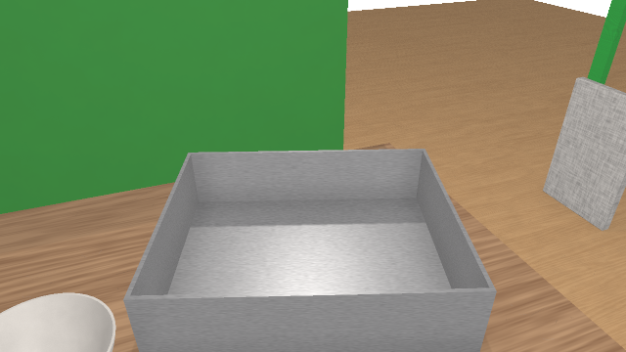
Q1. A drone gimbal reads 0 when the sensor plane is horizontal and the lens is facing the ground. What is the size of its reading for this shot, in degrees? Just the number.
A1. 59

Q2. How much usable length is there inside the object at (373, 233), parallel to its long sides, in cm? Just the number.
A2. 34.0

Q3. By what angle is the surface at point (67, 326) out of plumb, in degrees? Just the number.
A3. 27

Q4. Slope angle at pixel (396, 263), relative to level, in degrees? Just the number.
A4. 0

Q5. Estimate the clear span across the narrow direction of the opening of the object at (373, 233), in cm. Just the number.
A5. 28.0

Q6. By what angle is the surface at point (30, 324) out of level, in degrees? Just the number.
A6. 65

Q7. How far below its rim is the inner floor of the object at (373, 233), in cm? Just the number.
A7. 8.5

